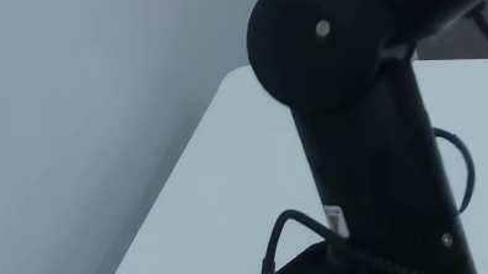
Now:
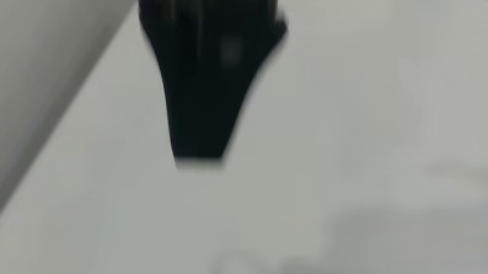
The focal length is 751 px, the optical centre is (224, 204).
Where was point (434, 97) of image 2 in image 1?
out of view
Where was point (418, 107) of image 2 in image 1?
out of view
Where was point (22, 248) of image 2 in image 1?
out of view
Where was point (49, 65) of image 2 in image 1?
[142, 155]
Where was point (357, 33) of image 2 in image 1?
[450, 105]
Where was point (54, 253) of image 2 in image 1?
out of view
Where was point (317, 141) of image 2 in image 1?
hidden
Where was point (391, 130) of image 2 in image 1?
out of view
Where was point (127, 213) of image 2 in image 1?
out of view
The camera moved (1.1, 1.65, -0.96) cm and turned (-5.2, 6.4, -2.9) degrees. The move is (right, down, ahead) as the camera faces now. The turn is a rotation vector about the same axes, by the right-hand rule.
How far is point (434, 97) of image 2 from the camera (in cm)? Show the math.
Same point in image 1: out of view, so can't triangulate
Estimated depth ~ 69.7 cm
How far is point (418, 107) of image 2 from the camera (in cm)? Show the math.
Same point in image 1: out of view, so can't triangulate
Estimated depth ~ 69.4 cm
